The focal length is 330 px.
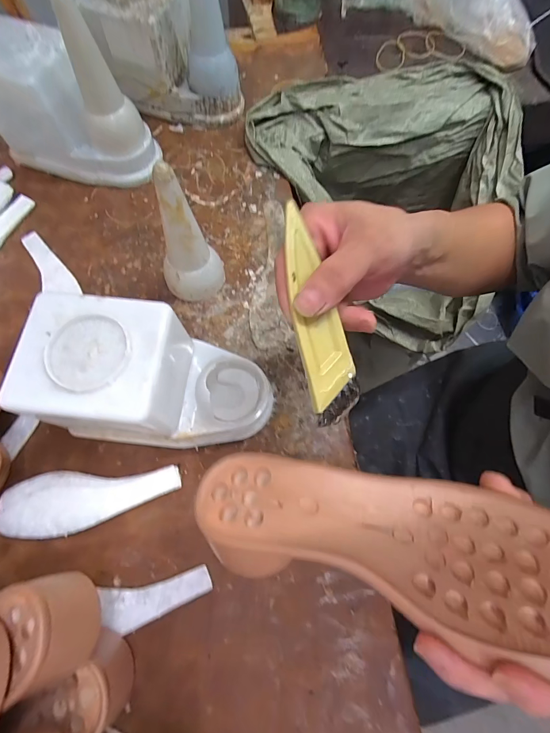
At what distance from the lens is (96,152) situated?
1.389 feet

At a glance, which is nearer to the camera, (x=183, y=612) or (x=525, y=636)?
(x=525, y=636)

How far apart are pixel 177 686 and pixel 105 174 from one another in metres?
0.570

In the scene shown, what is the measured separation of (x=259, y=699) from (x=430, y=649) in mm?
198

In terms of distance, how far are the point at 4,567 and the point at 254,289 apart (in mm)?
373

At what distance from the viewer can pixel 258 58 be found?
0.552 meters

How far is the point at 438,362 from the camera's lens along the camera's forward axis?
50.9 centimetres

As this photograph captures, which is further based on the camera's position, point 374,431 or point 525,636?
point 374,431

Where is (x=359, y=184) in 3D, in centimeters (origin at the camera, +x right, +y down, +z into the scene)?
(15.3, -32.9, 60.4)

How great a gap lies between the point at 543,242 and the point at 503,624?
0.295 m

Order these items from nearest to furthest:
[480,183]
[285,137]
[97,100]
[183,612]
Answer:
1. [183,612]
2. [97,100]
3. [285,137]
4. [480,183]

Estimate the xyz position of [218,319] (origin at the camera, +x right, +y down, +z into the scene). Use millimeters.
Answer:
(-67, -55, 394)

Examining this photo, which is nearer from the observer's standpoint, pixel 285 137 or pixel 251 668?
pixel 251 668

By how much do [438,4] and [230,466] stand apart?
2.677 ft

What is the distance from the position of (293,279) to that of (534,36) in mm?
742

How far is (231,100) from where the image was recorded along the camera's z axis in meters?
0.480

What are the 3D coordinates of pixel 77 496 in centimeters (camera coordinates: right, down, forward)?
(-18.8, 12.4, 31.8)

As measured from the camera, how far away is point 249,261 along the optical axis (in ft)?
1.380

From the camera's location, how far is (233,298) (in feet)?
1.327

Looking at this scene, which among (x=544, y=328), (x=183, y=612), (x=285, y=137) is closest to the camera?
(x=544, y=328)

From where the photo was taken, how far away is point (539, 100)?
538 millimetres

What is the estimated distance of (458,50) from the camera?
56.5 centimetres

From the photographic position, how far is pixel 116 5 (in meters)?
0.402
